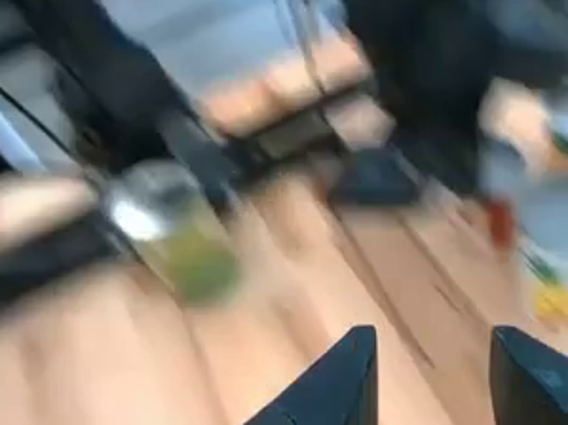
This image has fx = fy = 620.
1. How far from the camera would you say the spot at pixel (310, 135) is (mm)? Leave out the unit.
616
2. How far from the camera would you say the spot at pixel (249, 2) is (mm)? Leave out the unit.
2616
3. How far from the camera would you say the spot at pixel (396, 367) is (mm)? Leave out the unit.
439
